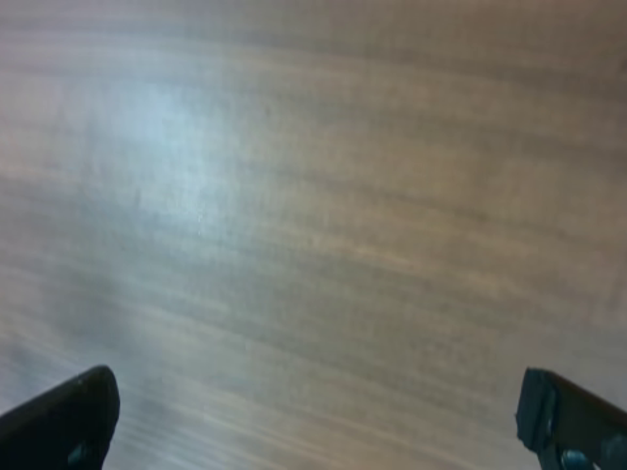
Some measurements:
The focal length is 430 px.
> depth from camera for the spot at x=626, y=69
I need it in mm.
279 mm from the camera.
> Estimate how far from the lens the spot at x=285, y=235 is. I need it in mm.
Somewhere near 334 mm.
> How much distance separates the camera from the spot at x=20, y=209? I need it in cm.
40.2 cm, roughly.
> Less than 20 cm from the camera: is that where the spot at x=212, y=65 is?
Nope.
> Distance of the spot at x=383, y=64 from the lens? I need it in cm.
Approximately 32.2 cm.
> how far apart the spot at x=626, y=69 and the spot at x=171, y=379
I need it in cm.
About 41.0 cm apart.
